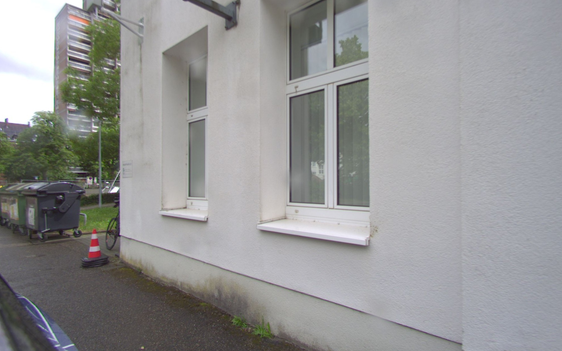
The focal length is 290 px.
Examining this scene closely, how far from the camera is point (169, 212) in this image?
4225 mm

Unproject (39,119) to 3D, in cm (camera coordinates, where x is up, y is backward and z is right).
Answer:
(859, -4573, -3807)

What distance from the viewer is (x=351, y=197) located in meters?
3.22

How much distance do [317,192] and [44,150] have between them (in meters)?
57.9

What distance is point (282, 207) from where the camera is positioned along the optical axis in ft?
9.91

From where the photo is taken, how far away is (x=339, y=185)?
9.04ft

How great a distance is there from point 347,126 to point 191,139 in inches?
94.6

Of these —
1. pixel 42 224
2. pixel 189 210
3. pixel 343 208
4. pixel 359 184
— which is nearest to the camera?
pixel 343 208

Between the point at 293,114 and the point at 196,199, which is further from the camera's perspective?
the point at 196,199

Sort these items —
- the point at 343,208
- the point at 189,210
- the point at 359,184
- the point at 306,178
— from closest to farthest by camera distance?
the point at 343,208, the point at 359,184, the point at 306,178, the point at 189,210

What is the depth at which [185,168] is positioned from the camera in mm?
4434

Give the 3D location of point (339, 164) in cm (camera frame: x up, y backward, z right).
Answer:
(12, -329, 65)

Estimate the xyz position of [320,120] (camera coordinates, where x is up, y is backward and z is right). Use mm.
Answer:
(631, -3503, 477)

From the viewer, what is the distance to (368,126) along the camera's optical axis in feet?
9.97

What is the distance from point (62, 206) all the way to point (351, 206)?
757 cm

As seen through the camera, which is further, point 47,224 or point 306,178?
point 47,224

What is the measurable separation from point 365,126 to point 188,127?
2665 millimetres

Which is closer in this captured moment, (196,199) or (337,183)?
(337,183)

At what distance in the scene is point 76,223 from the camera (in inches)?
298

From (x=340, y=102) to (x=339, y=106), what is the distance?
0.68 metres

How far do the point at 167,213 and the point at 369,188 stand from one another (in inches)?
112

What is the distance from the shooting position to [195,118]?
14.3 feet

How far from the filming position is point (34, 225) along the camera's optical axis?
6936 millimetres
